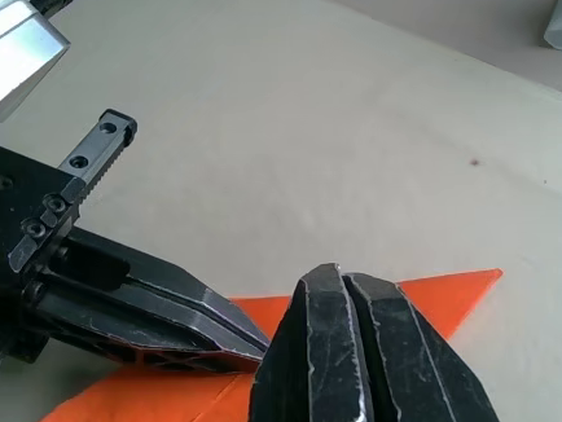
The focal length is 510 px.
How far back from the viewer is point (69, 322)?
0.149 metres

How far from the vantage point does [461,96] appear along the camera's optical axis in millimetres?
227

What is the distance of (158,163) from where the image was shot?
9.14 inches

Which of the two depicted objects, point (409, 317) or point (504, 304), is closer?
point (409, 317)

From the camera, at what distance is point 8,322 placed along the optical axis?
0.158 meters

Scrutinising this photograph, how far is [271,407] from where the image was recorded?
63 mm

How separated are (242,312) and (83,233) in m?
0.057

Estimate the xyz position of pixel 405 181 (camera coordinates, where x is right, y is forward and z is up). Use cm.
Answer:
(5.0, 20.1, 1.2)

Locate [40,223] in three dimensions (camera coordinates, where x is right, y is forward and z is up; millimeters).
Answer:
(-67, 144, -3)

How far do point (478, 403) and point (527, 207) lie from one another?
0.455 ft

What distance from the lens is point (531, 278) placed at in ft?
0.539

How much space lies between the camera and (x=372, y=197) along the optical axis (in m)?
0.200

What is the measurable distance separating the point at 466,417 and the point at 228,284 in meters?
0.135

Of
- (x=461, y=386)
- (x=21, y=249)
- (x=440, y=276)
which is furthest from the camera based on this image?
(x=440, y=276)

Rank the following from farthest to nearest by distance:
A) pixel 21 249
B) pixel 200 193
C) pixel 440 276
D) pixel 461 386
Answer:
1. pixel 200 193
2. pixel 440 276
3. pixel 21 249
4. pixel 461 386

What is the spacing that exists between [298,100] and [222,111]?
37 millimetres

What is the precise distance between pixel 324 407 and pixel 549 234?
146 mm

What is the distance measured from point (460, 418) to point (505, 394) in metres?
0.101

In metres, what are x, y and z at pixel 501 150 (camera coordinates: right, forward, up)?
(0.090, 0.201, 0.024)

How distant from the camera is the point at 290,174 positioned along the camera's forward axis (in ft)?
0.711

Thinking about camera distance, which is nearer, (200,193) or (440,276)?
(440,276)

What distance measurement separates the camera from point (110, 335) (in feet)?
0.490

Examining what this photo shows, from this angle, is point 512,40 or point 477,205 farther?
point 512,40
